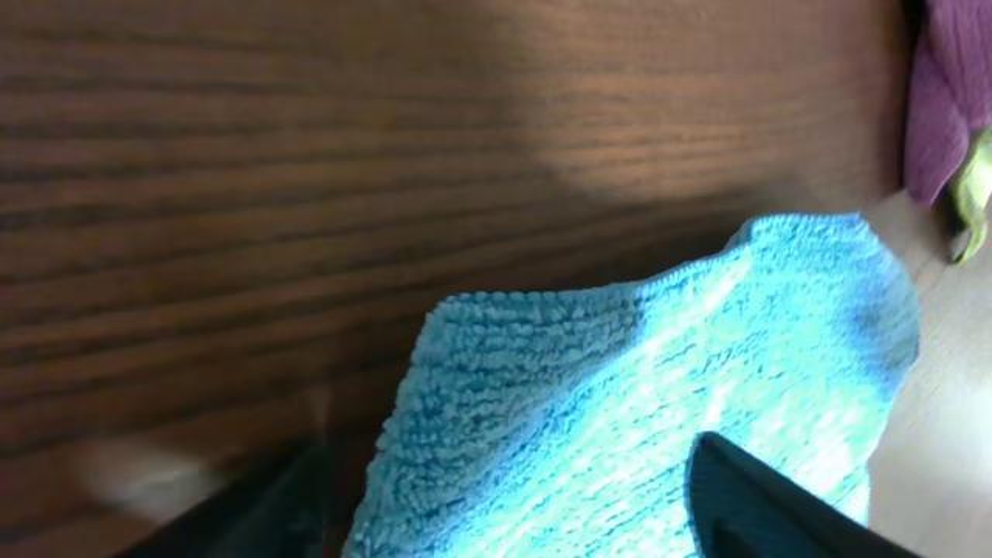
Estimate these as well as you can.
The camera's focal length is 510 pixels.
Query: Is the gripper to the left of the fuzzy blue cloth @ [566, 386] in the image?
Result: Yes.
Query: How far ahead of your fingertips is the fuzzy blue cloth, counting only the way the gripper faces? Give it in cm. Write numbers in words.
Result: Two centimetres.
